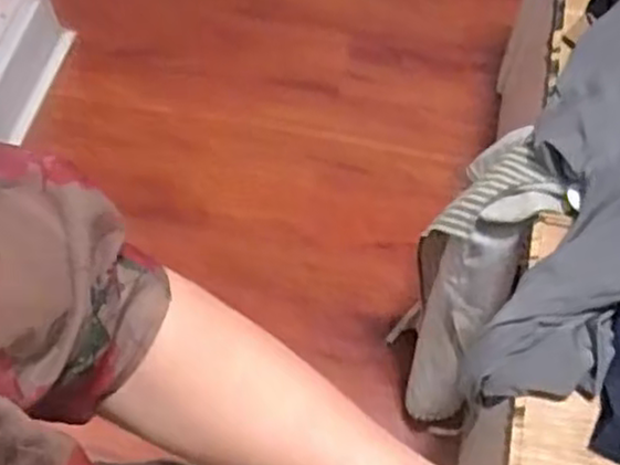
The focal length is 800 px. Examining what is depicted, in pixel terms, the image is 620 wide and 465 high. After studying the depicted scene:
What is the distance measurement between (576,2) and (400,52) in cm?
61.5

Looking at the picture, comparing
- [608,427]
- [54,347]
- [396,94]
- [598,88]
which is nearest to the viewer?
[54,347]

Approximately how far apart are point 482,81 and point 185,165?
514mm

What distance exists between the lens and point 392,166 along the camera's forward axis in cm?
127.8

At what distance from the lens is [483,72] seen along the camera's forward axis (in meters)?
1.334

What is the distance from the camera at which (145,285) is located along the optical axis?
35.9cm

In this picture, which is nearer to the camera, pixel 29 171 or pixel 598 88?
pixel 29 171

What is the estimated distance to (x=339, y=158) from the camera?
1300 millimetres

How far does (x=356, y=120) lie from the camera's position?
4.301 feet

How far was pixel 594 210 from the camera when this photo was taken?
0.700m

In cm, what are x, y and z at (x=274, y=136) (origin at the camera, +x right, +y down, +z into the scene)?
(-5.8, -15.9, 131.8)

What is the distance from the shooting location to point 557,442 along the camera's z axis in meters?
0.648

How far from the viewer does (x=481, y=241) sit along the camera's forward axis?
784 mm

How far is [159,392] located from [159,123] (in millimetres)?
1023

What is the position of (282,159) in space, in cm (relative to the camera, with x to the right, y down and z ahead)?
(-4.5, -12.0, 131.6)

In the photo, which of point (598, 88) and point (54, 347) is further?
point (598, 88)

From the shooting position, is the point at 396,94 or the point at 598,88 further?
the point at 396,94

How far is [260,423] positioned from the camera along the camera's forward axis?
0.358 m

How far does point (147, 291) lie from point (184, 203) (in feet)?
3.175

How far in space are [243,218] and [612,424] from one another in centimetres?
77.9

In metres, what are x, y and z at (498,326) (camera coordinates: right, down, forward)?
(0.165, 0.082, 0.691)

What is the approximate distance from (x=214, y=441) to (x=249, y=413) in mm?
21

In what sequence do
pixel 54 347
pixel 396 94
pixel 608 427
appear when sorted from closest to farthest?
pixel 54 347 < pixel 608 427 < pixel 396 94
